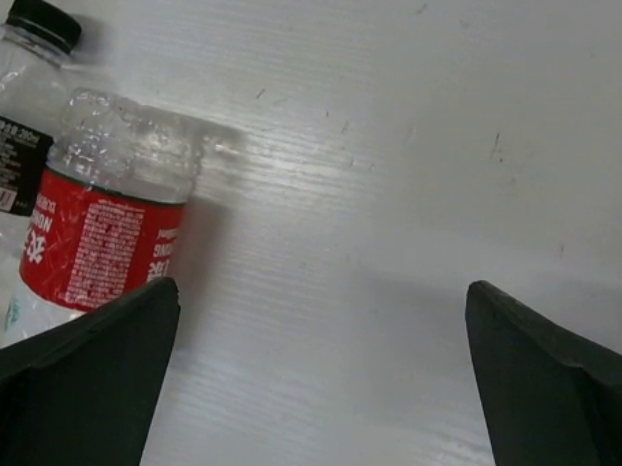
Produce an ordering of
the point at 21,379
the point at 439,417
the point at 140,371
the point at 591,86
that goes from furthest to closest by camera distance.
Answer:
the point at 439,417 > the point at 591,86 > the point at 140,371 > the point at 21,379

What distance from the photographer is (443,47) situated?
0.241 m

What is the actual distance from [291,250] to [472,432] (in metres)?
0.120

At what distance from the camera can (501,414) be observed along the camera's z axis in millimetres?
115

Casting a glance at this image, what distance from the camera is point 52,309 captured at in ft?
0.759

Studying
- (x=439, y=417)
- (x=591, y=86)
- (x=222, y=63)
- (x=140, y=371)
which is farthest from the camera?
(x=222, y=63)

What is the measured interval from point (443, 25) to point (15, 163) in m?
0.210

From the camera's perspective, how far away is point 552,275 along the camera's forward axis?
0.233 m

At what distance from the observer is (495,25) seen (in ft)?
0.769

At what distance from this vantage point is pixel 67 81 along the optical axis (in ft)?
0.959

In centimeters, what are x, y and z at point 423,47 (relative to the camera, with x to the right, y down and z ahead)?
(5.2, -8.6, 24.3)

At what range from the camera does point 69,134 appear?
0.230 metres

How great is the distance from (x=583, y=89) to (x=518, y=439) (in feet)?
0.585

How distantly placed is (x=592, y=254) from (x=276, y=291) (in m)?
0.147

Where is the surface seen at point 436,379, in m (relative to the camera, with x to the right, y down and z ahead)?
(0.059, 0.068, 0.249)

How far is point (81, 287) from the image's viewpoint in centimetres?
23.0

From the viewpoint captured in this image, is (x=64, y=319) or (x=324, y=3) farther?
(x=324, y=3)

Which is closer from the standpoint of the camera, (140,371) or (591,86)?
(140,371)

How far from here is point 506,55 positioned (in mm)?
234

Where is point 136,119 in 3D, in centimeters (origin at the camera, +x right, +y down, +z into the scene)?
(-7.9, -5.2, 24.6)

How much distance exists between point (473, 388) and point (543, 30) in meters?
0.165

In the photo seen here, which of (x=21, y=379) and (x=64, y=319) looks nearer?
(x=21, y=379)

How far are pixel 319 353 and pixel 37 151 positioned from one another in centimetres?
16.7
